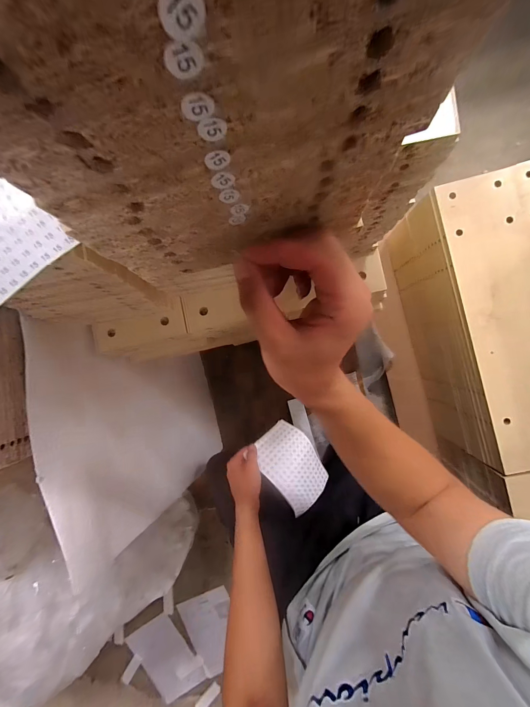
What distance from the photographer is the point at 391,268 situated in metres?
0.925

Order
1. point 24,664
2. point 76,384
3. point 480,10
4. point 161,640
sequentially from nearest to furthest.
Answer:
point 480,10 → point 76,384 → point 24,664 → point 161,640

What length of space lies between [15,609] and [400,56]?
2.903 ft

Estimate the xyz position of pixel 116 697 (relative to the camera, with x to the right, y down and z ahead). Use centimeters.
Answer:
(-58.5, 135.8, 112.6)

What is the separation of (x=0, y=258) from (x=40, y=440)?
275 mm

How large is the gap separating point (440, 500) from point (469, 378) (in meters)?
0.481

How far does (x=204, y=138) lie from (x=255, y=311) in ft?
0.311

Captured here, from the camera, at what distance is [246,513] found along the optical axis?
480mm

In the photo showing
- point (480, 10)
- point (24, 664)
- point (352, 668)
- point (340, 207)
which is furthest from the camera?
point (24, 664)

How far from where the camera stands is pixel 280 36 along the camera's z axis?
0.074 m

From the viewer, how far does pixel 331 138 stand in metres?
0.113

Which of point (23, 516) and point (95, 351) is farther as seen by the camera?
point (23, 516)

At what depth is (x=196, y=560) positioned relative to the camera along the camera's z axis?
1.131 meters

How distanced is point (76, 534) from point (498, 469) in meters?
0.815

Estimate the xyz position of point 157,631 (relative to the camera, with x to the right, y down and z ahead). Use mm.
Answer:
(-424, 1094, 1122)

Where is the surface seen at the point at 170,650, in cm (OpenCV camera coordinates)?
(-37.0, 116.2, 111.7)

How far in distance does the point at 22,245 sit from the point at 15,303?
17.2cm

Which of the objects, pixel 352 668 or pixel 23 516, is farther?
pixel 23 516

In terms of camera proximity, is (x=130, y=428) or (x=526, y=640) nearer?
(x=526, y=640)

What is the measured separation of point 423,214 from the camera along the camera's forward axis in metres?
0.751

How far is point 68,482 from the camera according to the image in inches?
16.28

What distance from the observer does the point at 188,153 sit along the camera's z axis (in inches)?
4.14

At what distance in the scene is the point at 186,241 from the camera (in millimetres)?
177
